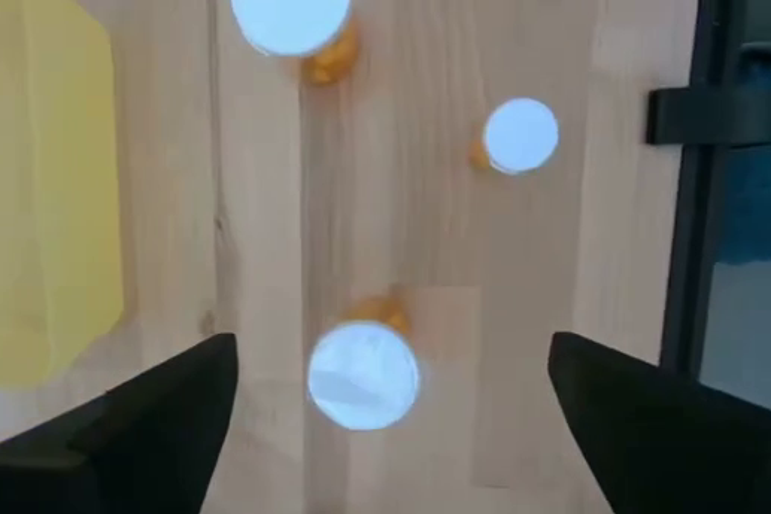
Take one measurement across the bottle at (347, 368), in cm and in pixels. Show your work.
Actual size ≈ 4.5 cm
Opposite edges: (307, 377), (415, 354)
Apparent size = √((415 − 307)² + (377 − 354)²) = 110 px
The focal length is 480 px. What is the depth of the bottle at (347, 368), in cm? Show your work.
Depth = focal length × actual size / apparent size = 480 × 4.5 / 110 = 19.6 cm
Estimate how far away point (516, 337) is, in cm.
25.0
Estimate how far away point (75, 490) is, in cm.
5.5
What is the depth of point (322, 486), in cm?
27.5
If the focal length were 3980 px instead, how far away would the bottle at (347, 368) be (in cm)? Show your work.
Depth = focal length × actual size / apparent size = 3980 × 4.5 / 110 = 162.8 cm
